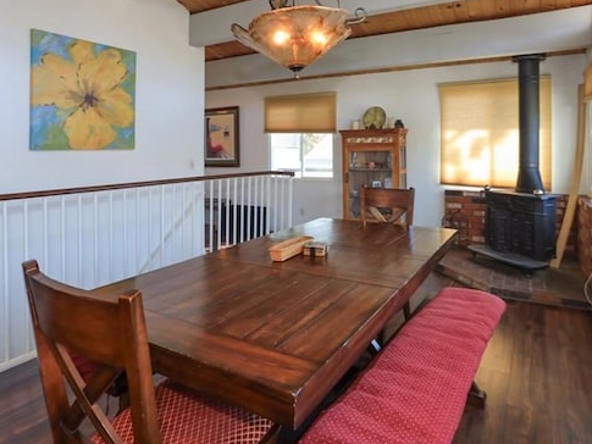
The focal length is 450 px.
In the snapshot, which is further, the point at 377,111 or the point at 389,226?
the point at 377,111

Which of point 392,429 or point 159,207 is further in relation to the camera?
point 159,207

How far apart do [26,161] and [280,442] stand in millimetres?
2615

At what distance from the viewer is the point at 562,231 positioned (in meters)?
5.10

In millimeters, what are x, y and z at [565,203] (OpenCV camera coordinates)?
(3056, -213, 5424)

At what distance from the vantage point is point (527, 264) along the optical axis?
4728mm

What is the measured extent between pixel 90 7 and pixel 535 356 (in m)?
4.11

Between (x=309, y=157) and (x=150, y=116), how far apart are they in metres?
3.36

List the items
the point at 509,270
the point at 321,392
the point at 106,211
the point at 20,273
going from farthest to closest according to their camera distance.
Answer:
1. the point at 509,270
2. the point at 106,211
3. the point at 20,273
4. the point at 321,392

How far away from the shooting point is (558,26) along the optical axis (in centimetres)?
466

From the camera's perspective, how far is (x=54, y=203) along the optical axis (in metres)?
3.32

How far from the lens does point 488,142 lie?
19.1 feet

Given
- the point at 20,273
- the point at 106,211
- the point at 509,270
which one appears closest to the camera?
the point at 20,273

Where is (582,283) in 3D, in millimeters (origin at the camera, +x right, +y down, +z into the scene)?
(2643, 573, 4413)

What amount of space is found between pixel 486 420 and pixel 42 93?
3.49 meters

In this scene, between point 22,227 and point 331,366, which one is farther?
point 22,227

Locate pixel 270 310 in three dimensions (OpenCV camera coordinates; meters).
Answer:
(-0.08, 0.29, 1.46)

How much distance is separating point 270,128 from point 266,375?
6455 mm

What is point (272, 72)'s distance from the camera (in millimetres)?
6325

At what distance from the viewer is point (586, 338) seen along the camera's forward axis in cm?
330

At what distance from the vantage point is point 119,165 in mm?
3912

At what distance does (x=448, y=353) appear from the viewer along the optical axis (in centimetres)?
179

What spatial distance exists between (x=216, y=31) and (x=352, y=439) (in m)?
4.20
